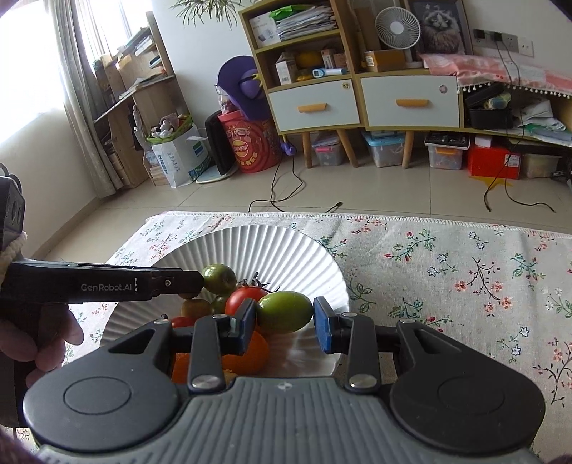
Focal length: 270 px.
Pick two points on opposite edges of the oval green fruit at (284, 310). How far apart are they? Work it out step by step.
Actual size ~ 2.3 cm
Opposite edges: (284, 291), (285, 333)
Apparent size = sqrt((285 - 284)**2 + (333 - 291)**2) = 42 px
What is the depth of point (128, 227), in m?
1.369
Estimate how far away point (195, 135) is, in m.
1.438
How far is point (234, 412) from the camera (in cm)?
4.6
